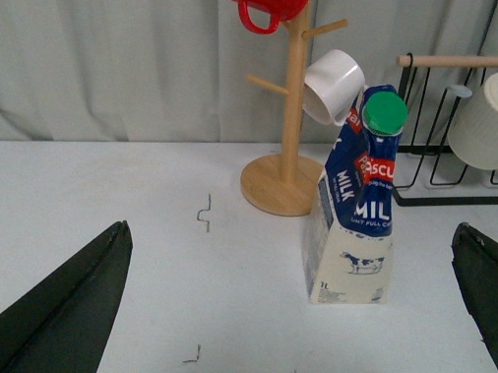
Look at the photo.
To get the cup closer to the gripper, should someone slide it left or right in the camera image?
left
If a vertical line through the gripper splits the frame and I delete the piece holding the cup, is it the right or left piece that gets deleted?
right
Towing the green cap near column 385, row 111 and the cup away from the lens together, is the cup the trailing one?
no
